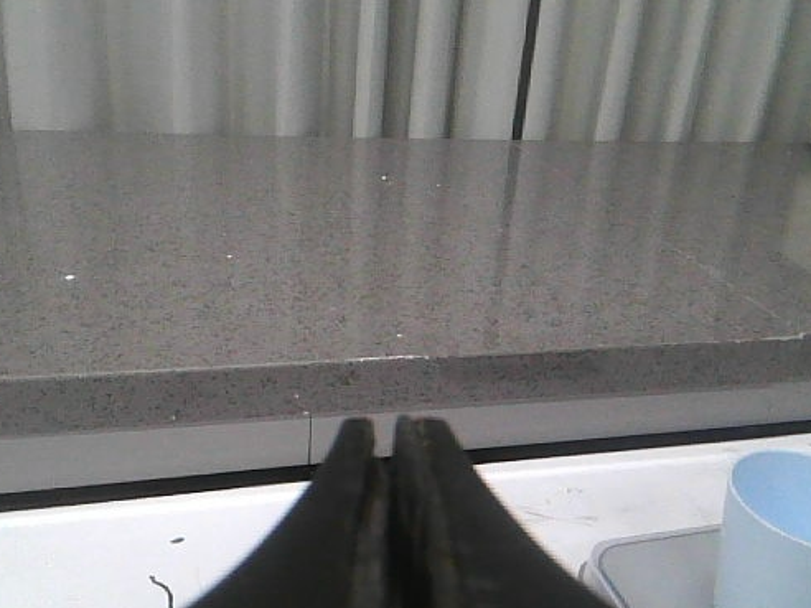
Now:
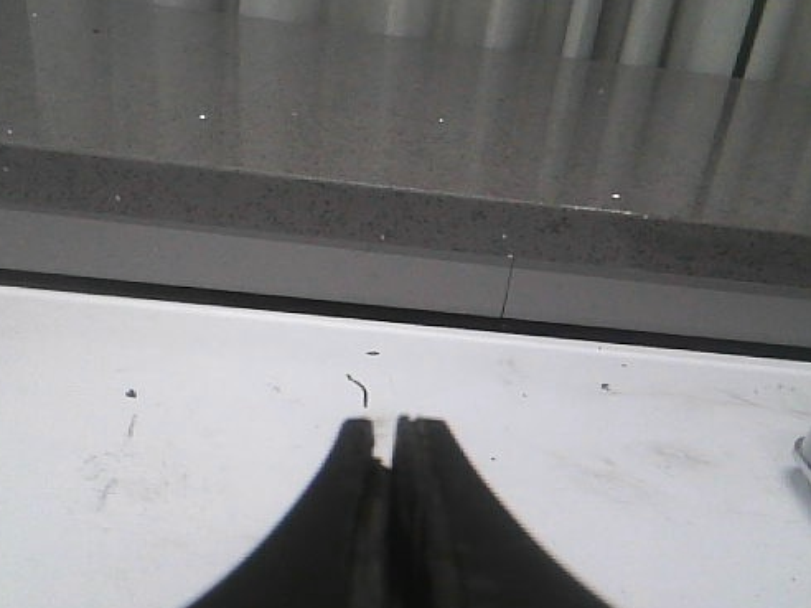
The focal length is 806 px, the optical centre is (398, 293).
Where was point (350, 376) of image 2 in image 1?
[153, 578]
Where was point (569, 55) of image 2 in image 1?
[360, 134]
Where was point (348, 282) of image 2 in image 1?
[145, 463]
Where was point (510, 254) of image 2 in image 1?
[305, 411]
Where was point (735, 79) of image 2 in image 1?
[514, 143]
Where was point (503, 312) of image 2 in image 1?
[310, 459]
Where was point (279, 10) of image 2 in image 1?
[57, 122]
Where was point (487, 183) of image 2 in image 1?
[274, 342]
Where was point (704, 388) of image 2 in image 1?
hidden
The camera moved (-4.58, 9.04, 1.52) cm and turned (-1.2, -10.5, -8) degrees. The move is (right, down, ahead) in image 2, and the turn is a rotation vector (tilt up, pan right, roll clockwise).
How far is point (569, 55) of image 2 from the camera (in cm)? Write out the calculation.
Match in image 1: (360, 134)
Lens distortion: small
With the camera's turn undone = (360, 134) rotated by (1.2, 10.5, 8) degrees = (532, 121)
Disparity in y = 121 - 55 = 66 px
Pixels from centre = 121 - 293 = -172 px
Depth = (focal length × move down - pixels from centre × move ahead) / disparity = (806 × 9.04 - (-172) × 1.52) / 66 = (7286.24 - (-261.44)) / 66 = 7547.68 / 66 = 114.4 cm
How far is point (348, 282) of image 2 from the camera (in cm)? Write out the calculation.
Match in image 1: (145, 463)
Lens distortion: small
With the camera's turn undone = (145, 463) rotated by (1.2, 10.5, 8) degrees = (281, 414)
Disparity in y = 414 - 282 = 132 px
Pixels from centre = 414 - 293 = 121 px
Depth = (focal length × move down - pixels from centre × move ahead) / disparity = (806 × 9.04 - 121 × 1.52) / 132 = (7286.24 - 183.92) / 132 = 7102.32 / 132 = 53.8 cm
